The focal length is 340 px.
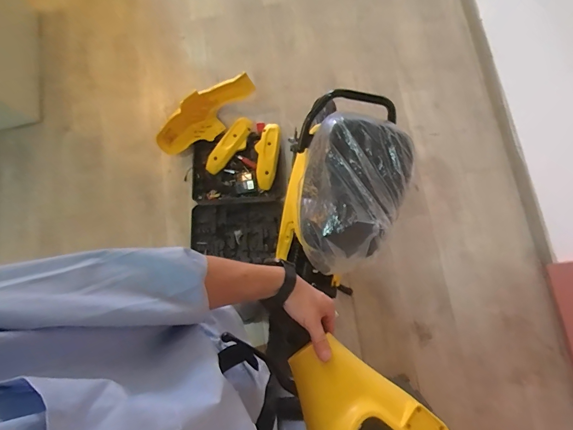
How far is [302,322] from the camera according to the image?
50.1cm

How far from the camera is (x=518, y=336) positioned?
53.12 inches

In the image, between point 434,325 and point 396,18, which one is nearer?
point 434,325

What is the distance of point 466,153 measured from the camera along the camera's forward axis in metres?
1.535

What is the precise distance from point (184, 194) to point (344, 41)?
104.5 centimetres

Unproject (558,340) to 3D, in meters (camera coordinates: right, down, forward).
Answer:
(1.066, 0.492, 1.332)

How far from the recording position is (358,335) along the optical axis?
1.395 metres

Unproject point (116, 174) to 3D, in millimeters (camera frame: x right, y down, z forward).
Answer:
(-736, -175, 1474)

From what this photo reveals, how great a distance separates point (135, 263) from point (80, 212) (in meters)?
1.429

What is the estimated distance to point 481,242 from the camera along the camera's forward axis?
146.5 cm

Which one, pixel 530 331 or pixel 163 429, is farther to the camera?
pixel 530 331

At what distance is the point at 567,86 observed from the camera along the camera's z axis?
4.545 feet

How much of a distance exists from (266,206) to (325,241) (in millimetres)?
727

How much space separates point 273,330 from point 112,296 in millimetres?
874

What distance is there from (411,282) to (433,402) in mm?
446

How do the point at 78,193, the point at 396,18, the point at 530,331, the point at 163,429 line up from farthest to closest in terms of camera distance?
the point at 396,18
the point at 78,193
the point at 530,331
the point at 163,429

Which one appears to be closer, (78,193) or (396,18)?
(78,193)

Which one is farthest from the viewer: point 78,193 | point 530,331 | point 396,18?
point 396,18

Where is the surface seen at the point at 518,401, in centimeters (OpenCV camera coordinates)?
(89.3, 71.8, 131.4)

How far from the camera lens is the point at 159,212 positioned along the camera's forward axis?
160.6cm

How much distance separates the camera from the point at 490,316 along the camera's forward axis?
4.555ft

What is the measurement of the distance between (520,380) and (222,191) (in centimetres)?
141.4

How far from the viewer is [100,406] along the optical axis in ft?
0.824
